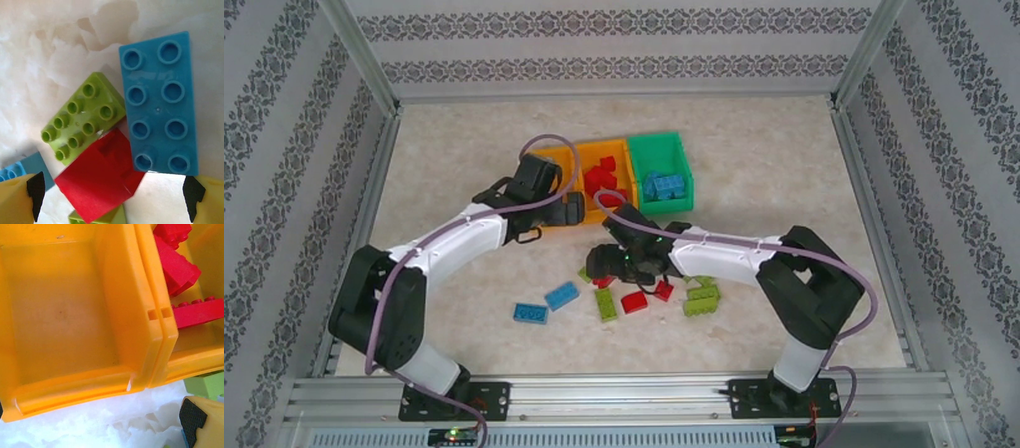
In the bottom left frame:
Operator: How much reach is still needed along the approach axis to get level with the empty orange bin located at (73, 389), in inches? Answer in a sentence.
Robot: The forward distance from the fingertips along the tool axis to the empty orange bin located at (73, 389) is 1.6 in.
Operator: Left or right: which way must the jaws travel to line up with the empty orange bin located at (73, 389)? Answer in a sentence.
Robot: Measured against the claw, the empty orange bin located at (73, 389) lies left.
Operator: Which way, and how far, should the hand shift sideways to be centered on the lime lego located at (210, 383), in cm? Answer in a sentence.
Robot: For the fingers to line up with the lime lego located at (210, 383), the hand should shift 11.4 cm to the right.
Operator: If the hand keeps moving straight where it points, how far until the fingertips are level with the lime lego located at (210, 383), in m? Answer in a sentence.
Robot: The approach-axis offset between the TCP and the lime lego located at (210, 383) is 0.067 m.
